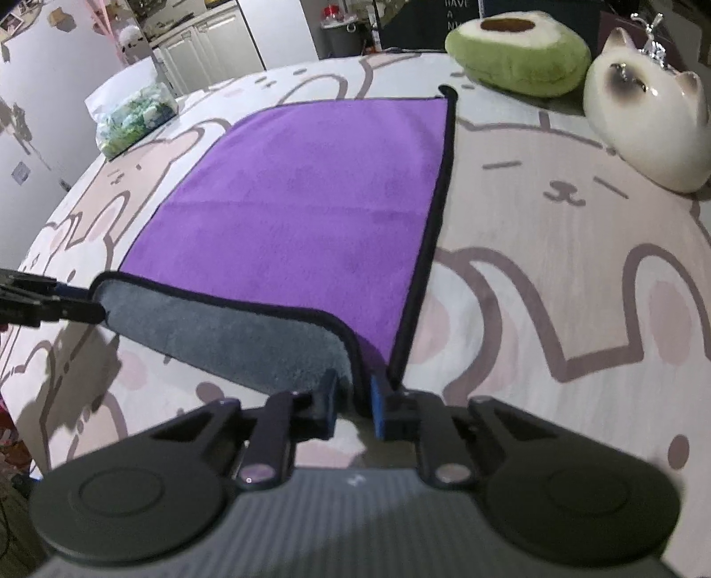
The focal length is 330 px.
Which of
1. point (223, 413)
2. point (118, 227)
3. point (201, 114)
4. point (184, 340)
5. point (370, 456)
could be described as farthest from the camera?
point (201, 114)

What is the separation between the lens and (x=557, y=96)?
11.23 inches

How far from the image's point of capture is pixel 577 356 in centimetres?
15.3

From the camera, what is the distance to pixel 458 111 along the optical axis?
0.961 ft

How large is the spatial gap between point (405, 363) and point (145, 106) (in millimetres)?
665

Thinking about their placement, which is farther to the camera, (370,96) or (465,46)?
(370,96)

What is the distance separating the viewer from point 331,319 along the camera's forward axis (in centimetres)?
16.4

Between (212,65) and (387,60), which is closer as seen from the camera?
(387,60)

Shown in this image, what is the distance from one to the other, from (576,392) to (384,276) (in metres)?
0.134

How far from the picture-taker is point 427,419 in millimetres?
80

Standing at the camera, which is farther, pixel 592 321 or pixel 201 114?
pixel 201 114

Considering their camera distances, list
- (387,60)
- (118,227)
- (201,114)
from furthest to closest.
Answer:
(201,114), (387,60), (118,227)

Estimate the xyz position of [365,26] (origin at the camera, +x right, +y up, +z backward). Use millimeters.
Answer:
(63, 1784, -1587)

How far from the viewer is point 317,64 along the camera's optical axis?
0.452m

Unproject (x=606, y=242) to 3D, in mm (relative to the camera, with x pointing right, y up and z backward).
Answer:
(178, 42, -182)

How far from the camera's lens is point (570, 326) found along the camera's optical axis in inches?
6.39

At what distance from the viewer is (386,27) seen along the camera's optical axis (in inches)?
58.23

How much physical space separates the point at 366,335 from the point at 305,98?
0.356 m

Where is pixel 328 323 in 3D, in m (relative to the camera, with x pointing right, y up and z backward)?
(-0.014, -0.010, -0.165)

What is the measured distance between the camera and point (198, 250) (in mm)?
255

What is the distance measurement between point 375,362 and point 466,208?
0.442 feet

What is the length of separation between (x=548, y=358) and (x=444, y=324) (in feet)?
0.208

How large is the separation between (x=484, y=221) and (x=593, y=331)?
104 mm
